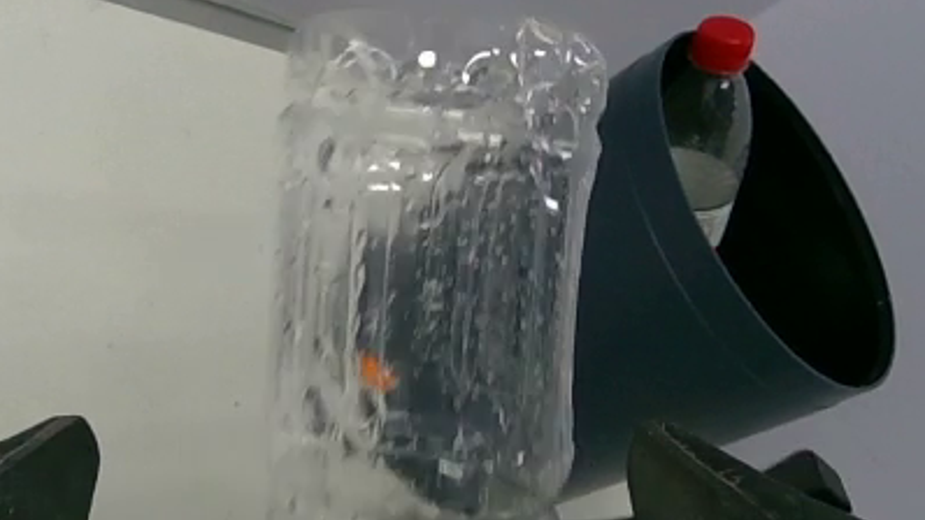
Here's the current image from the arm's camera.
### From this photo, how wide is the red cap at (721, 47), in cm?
3.2

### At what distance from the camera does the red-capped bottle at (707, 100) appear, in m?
0.511

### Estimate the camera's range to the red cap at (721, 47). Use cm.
48.9

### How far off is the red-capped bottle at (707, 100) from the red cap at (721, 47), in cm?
3.2

